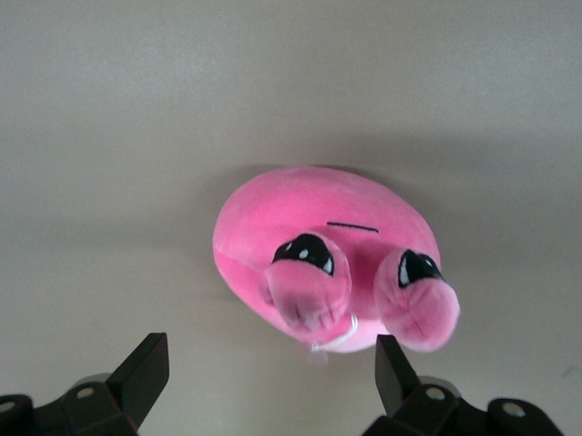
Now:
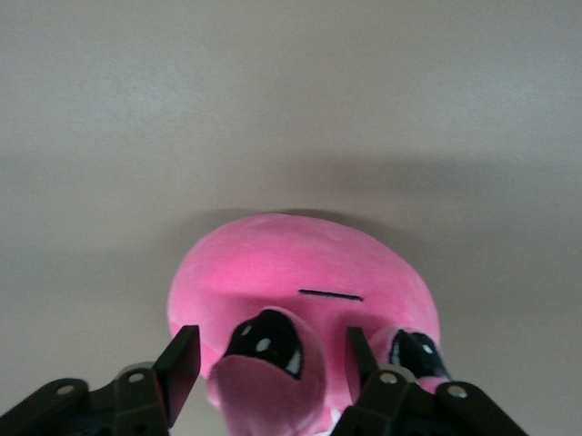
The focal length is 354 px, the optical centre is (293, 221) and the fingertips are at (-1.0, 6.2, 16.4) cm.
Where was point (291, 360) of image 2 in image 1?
[326, 263]
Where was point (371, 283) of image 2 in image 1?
[385, 220]
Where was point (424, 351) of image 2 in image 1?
[426, 263]
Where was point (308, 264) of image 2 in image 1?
[334, 203]
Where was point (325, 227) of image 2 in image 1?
[347, 176]
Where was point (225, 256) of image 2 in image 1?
[265, 197]
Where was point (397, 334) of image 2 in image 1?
[405, 252]
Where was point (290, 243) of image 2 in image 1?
[319, 187]
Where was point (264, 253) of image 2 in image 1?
[297, 194]
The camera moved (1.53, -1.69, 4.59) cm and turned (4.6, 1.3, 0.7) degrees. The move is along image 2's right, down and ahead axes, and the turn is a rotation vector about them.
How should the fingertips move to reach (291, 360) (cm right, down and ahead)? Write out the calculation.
Same point in image 1: (326, 263)
Lens distortion: small
Without the rotation = (326, 263) rotated by (-4.6, -1.3, -0.7) degrees = (319, 292)
Shift in y = 292 − 360 = -68 px
Pixels from centre = 292 − 221 = 71 px
Depth = (focal length × move down − pixels from centre × move ahead) / shift = (354 × (-1.69) − 71 × 4.59) / (-68) = (-598.26 − 325.89) / (-68) = -924.15 / (-68) = 13.6 cm
Right of the camera = (x − centre x) × depth / focal length = (291 − 293) × 13.6 / 354 = -0.1 cm
Down from the camera = (y − centre y) × depth / focal length = (360 − 221) × 13.6 / 354 = 5.3 cm
Offset = (right, down, depth) − fingertips = (-0.1, 5.3, 13.6) − (-1.0, 6.2, 16.4) = (0.9, -0.9, -2.8) cm
Would the fingertips close on that exact spot? maybe
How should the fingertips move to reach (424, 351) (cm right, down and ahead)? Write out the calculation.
Same point in image 1: (426, 263)
Lens distortion: small
Without the rotation = (426, 263) rotated by (-4.6, -1.3, -0.7) degrees = (419, 290)
Shift in y = 290 − 351 = -61 px
Pixels from centre = 290 − 221 = 69 px
Depth = (focal length × move down − pixels from centre × move ahead) / shift = (354 × (-1.69) − 69 × 4.59) / (-61) = (-598.26 − 316.71) / (-61) = -914.97 / (-61) = 15.0 cm
Right of the camera = (x − centre x) × depth / focal length = (424 − 293) × 15.0 / 354 = 5.6 cm
Down from the camera = (y − centre y) × depth / focal length = (351 − 221) × 15.0 / 354 = 5.5 cm
Offset = (right, down, depth) − fingertips = (5.6, 5.5, 15.0) − (-1.0, 6.2, 16.4) = (6.6, -0.7, -1.4) cm
Would the fingertips close on that exact spot? no
